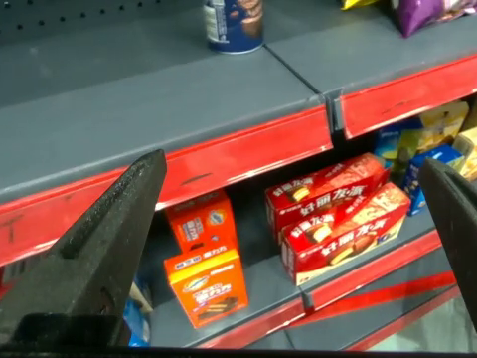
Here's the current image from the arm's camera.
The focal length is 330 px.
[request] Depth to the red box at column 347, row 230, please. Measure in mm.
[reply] The scene depth at the red box at column 347, row 230 is 554 mm.
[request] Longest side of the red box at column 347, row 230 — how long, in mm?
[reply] Along its longest axis, the red box at column 347, row 230 measures 250 mm.
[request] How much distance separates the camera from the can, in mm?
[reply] Measured from the camera, the can is 327 mm away.
